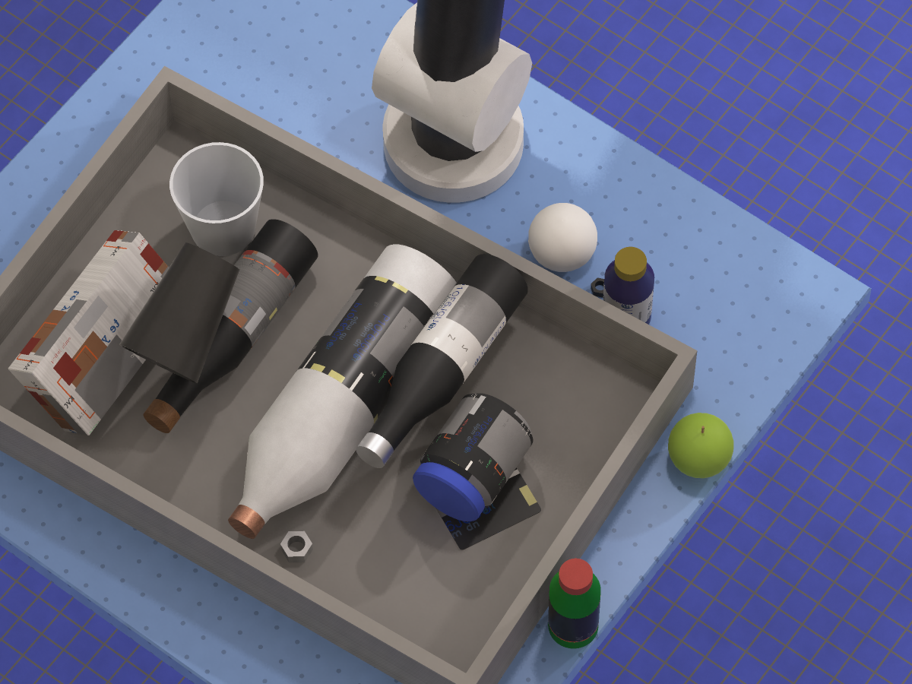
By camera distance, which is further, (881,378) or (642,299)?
(881,378)

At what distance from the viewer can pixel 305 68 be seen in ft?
10.865

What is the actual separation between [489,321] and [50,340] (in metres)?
0.407

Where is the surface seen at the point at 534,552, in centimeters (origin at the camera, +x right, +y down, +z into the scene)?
(7.3, 19.4, 305.7)

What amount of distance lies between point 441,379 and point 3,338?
1.448ft

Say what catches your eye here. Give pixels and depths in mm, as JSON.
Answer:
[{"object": "bottle", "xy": [339, 387], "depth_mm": 3042}, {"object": "nut", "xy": [296, 538], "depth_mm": 3058}]

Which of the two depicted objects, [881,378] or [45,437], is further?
[881,378]

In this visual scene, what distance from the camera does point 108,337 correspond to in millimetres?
3097

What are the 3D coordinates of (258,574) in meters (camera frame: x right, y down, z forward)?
(-0.178, 0.210, 2.982)

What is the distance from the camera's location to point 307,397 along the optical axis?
3037mm

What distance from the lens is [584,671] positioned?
367.8cm

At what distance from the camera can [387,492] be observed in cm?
308.8

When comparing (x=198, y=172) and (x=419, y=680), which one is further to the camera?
(x=198, y=172)

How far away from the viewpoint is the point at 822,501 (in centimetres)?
377.3

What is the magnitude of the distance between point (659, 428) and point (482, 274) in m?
0.219

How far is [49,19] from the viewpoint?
4092mm

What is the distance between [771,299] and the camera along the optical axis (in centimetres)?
318.2

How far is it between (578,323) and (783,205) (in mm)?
878
